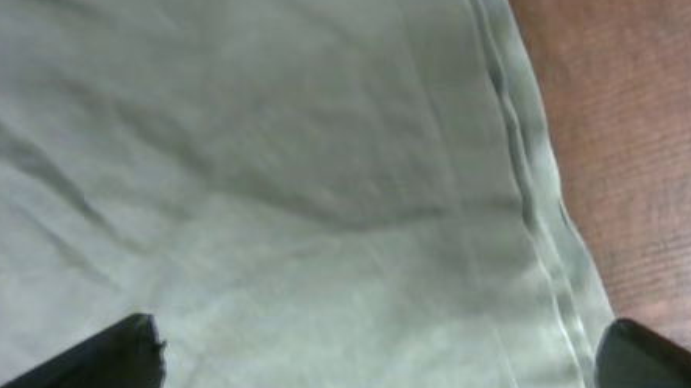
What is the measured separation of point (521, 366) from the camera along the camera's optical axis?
0.142 meters

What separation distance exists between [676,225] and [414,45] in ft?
0.265

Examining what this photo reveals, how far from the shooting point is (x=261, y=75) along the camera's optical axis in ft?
0.501

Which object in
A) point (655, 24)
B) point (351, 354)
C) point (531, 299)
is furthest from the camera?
point (351, 354)

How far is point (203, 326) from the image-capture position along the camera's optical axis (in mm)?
181

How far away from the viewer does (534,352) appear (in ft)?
0.461

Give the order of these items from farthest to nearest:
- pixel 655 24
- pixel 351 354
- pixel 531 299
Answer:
pixel 351 354 → pixel 531 299 → pixel 655 24

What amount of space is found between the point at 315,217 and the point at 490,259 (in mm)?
53

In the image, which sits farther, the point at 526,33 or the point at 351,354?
the point at 351,354

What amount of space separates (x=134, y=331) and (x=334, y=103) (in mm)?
81

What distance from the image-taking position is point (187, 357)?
18.6 centimetres

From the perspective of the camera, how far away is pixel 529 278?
0.136 m

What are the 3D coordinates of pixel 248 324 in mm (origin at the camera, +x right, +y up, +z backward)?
(-32, -43, -174)

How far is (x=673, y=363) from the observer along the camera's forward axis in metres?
0.072

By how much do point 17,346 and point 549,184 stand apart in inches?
8.48

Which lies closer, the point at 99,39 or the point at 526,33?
the point at 526,33

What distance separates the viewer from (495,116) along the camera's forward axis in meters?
0.131

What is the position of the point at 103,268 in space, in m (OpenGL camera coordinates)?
(-0.087, -0.027, -0.192)

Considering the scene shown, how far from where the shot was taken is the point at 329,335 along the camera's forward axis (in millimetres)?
163

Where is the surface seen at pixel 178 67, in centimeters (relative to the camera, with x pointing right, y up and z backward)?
(-5.3, 4.0, -16.3)

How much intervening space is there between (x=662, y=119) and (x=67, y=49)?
0.609ft

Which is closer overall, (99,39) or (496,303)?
(496,303)

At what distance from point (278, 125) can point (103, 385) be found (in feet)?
0.296
